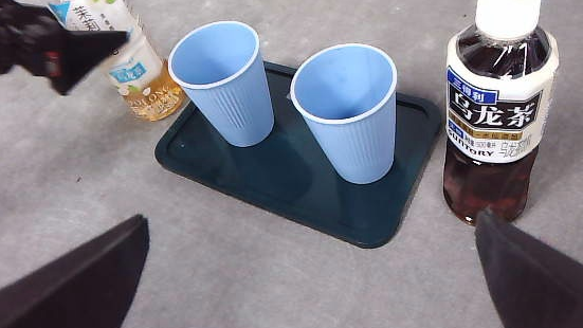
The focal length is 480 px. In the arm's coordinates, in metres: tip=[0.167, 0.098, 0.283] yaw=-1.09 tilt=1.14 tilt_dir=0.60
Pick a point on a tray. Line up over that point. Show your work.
Tray: pixel (284, 180)
Spot straight below the gripper: below the image
Gap right in the image ≈ -0.090 m
Gap up in the image ≈ 0.197 m
Image right, in the arm's axes = (cos(yaw), sin(yaw)) = (cos(-1.09), sin(-1.09)) = (0.462, -0.887)
Image up, in the arm's axes = (-sin(yaw), cos(yaw)) = (0.887, 0.462)
Move = gap right × image right + gap up × image up = -0.090 × (0.462, -0.887) + 0.197 × (0.887, 0.462) = (0.133, 0.171) m
Goal = tip + move = (0.167, 0.098) + (0.133, 0.171) = (0.300, 0.269) m
Length of the move = √(0.133² + 0.171²) = 0.217 m
Lined up before moving (within 0.02 m)? 0.217 ≥ 0.02, so no
